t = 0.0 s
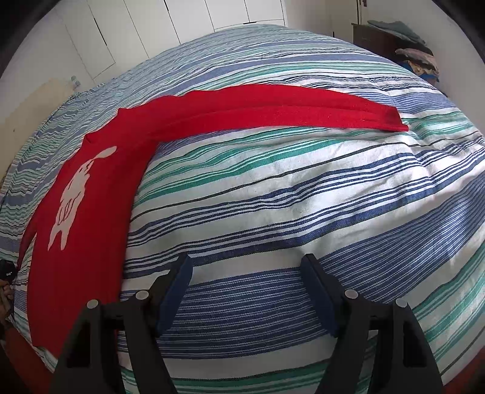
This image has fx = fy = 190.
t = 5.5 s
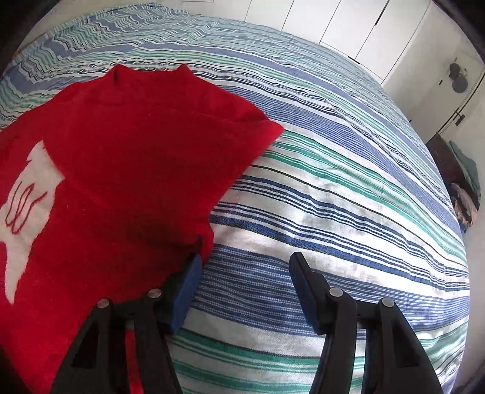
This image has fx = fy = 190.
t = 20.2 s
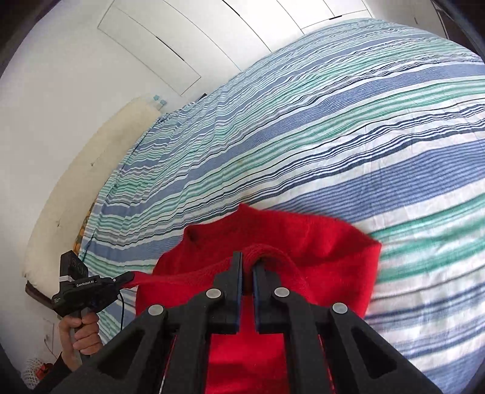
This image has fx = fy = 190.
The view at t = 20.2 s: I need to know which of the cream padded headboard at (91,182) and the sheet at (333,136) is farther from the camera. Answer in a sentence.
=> Comparing how far the cream padded headboard at (91,182) and the sheet at (333,136) are from the camera, the farther is the cream padded headboard.
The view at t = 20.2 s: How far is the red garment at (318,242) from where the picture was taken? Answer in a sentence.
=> The red garment at (318,242) lies at roughly 6.2 inches from the camera.
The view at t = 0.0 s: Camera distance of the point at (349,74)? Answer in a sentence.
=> Relative to the camera, the point at (349,74) sits at a depth of 9.1 inches.
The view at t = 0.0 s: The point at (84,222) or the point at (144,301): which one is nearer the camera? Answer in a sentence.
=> Of the point at (144,301) and the point at (84,222), the one nearer the lens is the point at (144,301).
